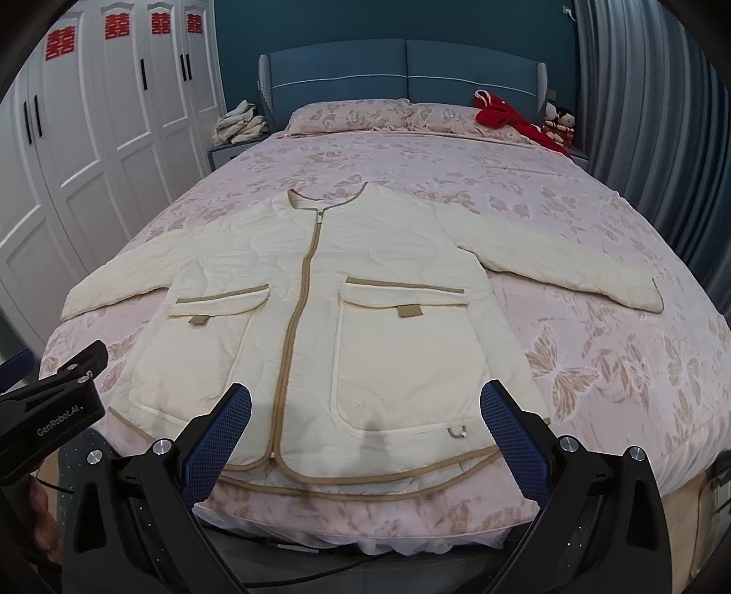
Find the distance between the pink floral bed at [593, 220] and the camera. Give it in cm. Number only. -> 58.2
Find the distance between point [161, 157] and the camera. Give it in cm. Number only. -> 115.8
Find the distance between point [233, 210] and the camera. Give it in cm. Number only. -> 64.5
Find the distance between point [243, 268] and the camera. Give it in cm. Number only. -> 42.5
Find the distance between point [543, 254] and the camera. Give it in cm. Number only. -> 42.2
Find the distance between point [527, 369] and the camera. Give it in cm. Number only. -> 25.7
